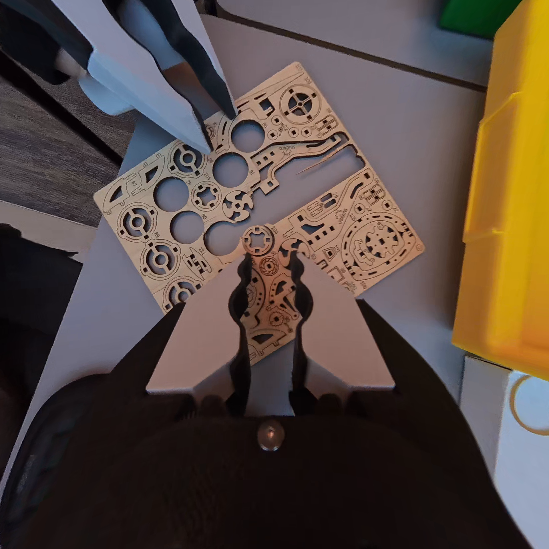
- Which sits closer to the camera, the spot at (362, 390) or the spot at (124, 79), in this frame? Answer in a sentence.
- Of the spot at (362, 390) and the spot at (124, 79), nearest the camera position is the spot at (362, 390).
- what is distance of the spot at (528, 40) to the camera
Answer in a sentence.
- The camera is separated from the spot at (528, 40) by 12.3 centimetres.
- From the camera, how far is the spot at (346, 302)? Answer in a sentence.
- The camera sees the spot at (346, 302) at a depth of 9.3 centimetres.
